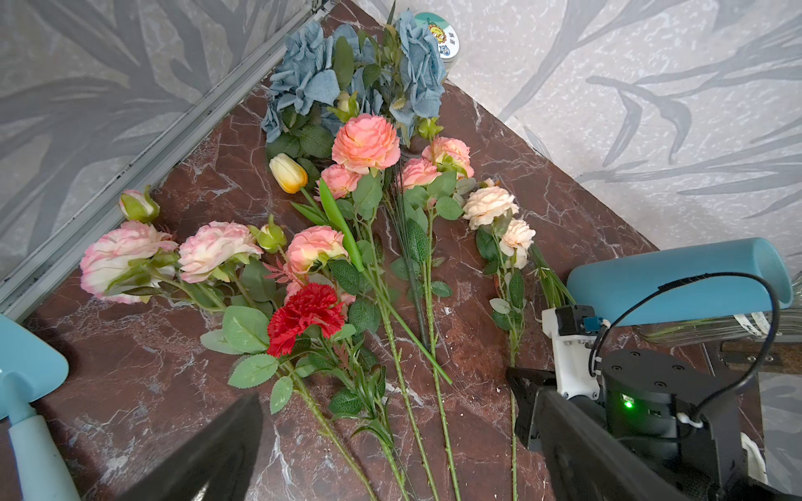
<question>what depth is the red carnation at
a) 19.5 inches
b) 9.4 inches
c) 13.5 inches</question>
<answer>b</answer>
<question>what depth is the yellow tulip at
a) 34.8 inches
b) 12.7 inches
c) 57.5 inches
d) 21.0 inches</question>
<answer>b</answer>
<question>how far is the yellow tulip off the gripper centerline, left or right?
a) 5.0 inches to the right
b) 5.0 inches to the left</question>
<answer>b</answer>
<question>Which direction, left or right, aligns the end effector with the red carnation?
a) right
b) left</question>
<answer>b</answer>
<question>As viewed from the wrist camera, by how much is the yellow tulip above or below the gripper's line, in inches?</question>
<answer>0.6 inches up</answer>
